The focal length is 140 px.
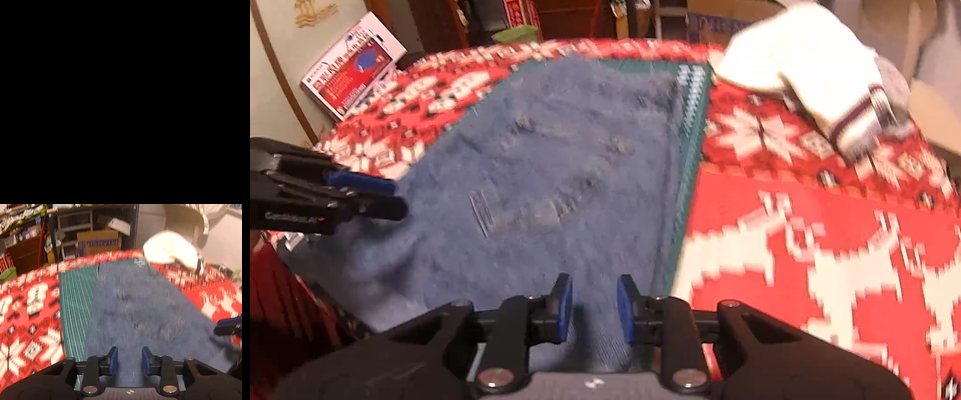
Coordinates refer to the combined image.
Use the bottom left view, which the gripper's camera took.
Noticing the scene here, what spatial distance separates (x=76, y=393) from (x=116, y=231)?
1584 mm

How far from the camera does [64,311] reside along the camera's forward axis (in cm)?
27.6

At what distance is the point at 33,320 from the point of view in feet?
0.841

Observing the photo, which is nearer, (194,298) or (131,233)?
(194,298)

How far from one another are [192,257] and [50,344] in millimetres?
514

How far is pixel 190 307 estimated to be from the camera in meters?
0.263

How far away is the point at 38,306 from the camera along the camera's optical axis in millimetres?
293

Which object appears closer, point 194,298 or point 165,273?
point 194,298

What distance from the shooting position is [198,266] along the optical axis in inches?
16.47

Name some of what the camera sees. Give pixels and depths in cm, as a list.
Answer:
- blue denim garment [140, 308]: 25.5 cm
- cardboard box [98, 240]: 144.5 cm
- green cutting mat [76, 304]: 29.2 cm
- white folded garment [169, 248]: 47.2 cm

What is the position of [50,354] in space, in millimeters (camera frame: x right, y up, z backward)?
(-125, -86, -200)

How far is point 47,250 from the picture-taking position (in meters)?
1.364

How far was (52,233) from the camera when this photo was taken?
1.206 meters

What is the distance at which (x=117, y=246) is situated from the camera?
1.524 metres

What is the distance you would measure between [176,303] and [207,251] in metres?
1.367

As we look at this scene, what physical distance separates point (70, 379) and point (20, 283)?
1.532 ft

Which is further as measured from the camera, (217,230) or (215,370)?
(217,230)

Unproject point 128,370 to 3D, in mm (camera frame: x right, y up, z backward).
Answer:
(9, -95, -172)
